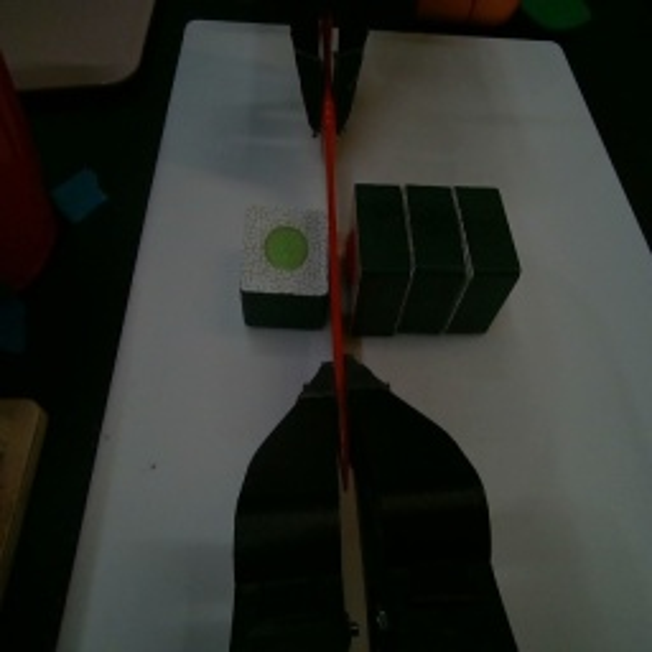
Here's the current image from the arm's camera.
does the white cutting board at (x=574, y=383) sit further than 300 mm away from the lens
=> no
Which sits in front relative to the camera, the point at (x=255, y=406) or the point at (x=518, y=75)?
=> point at (x=255, y=406)
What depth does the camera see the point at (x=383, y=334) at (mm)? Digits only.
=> 188
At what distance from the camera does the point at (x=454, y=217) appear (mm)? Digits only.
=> 169
